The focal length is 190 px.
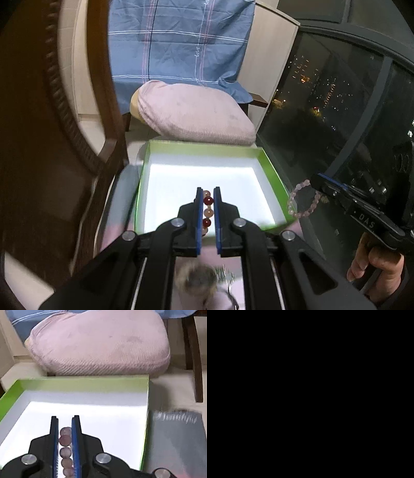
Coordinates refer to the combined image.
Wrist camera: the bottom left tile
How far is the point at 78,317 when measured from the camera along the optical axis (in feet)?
1.939

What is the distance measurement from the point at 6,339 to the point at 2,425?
46.83 inches

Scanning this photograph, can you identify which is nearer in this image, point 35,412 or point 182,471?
point 182,471

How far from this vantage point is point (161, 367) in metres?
0.388

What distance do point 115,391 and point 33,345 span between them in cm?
27.4

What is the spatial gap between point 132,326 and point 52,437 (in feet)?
1.481

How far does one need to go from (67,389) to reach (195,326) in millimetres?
662

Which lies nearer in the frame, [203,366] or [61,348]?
[61,348]

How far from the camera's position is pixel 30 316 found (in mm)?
858

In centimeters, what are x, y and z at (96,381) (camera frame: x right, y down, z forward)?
(-1.3, -2.1, 34.4)

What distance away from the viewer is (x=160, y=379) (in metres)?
1.091

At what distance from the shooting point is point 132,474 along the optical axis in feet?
0.238

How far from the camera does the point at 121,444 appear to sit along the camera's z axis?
0.307m

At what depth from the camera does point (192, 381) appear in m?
1.029

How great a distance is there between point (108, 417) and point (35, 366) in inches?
45.37

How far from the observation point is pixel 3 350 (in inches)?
50.64

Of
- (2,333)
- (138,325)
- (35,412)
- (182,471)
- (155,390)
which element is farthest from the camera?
(2,333)

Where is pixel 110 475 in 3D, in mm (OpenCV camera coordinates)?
(4, 32, 72)

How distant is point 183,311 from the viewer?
0.694 metres

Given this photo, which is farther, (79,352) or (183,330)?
(183,330)

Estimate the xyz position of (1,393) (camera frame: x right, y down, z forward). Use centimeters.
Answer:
(-22.9, 0.3, 39.1)

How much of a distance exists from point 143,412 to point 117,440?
0.071 metres

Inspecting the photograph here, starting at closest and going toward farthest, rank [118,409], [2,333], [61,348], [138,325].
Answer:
[118,409] → [61,348] → [138,325] → [2,333]
